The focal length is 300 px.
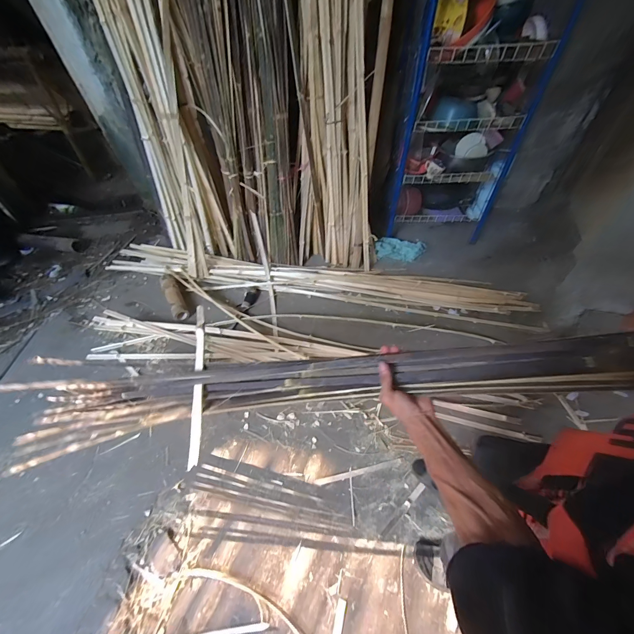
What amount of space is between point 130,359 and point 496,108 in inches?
77.31

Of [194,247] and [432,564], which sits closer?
[432,564]

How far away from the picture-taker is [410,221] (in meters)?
1.74

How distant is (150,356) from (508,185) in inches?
90.70

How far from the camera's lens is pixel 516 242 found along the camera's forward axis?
1.78m

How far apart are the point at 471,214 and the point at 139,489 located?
2.13 meters

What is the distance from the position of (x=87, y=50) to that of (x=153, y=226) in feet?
2.97

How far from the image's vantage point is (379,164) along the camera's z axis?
1639mm

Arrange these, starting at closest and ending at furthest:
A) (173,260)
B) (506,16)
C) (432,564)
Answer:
(432,564) < (506,16) < (173,260)

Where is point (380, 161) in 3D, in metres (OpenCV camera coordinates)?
(0.343, -0.847, 1.632)

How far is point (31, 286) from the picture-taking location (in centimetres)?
178.9

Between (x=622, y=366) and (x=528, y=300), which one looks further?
(x=528, y=300)

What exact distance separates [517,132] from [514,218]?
0.54 m

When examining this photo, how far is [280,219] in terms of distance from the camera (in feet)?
5.18

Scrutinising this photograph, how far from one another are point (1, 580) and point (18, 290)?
1497mm

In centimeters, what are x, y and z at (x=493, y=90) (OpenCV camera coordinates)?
(75.7, -97.0, 128.8)

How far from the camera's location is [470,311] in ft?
4.88

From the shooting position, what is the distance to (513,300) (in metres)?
1.50

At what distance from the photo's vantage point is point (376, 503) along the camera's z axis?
1.03 metres

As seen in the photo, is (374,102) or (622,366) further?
(374,102)

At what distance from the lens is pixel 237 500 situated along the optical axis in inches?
41.49

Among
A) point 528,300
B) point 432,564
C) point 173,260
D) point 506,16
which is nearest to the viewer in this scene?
point 432,564

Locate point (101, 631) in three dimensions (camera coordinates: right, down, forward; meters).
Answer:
(-0.614, 0.896, 0.856)
